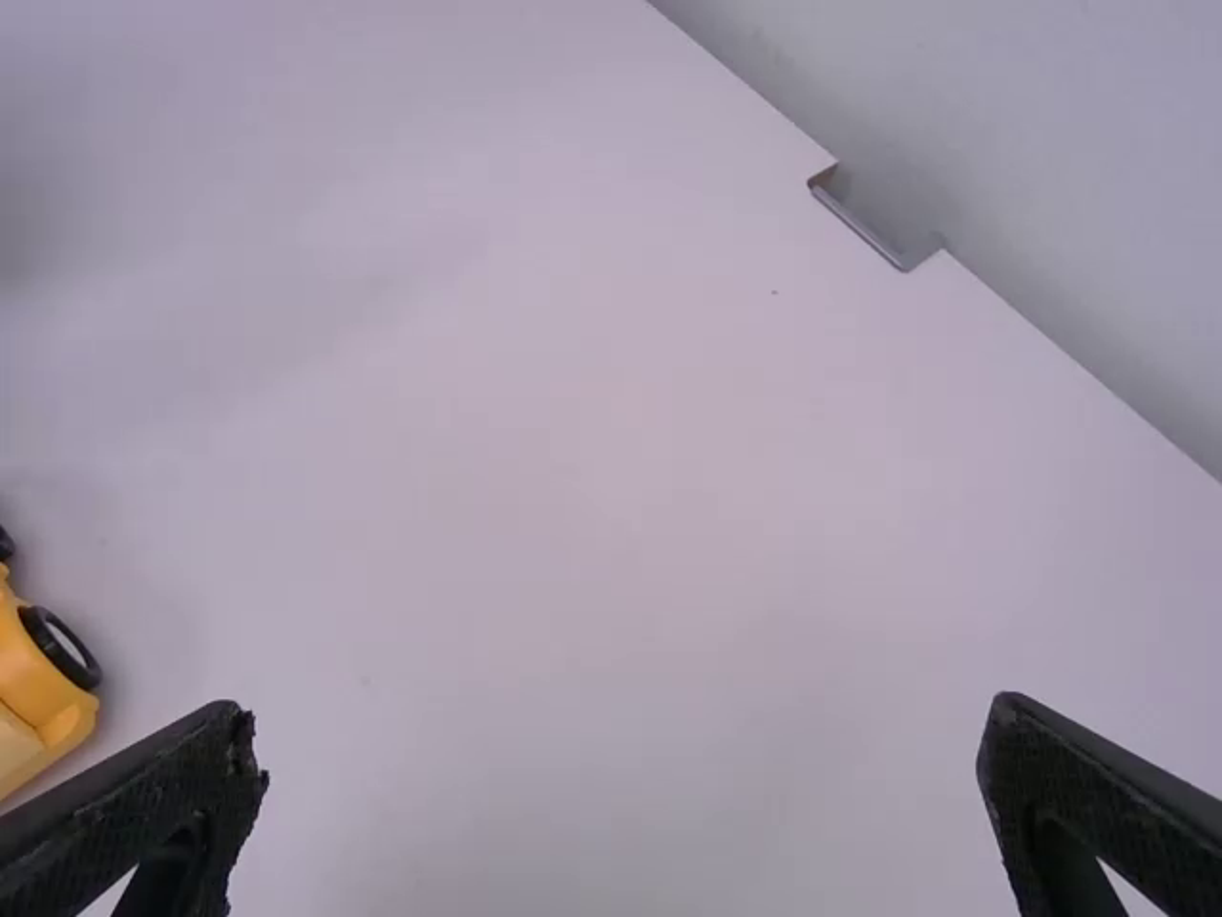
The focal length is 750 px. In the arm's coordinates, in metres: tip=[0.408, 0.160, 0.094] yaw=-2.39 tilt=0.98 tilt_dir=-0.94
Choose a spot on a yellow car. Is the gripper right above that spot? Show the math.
Yellow car: pixel (48, 669)
Where the gripper would land: (540, 823)
Error right in the image ≈ -0.127 m
Error up in the image ≈ 0.032 m
Image right, in the arm's axes = (cos(yaw), sin(yaw)) = (cos(-2.39), sin(-2.39)) = (-0.731, -0.683)
Image up, in the arm's axes = (-sin(yaw), cos(yaw)) = (0.683, -0.731)
Move = error right × image right + error up × image up = -0.127 × (-0.731, -0.683) + 0.032 × (0.683, -0.731) = (0.115, 0.063) m
Target = tip + move = (0.408, 0.160) + (0.115, 0.063) = (0.523, 0.223) m
Length of the move = √(0.115² + 0.063²) = 0.131 m
Lined up (within 0.02 m)? 0.131 ≥ 0.02, so no
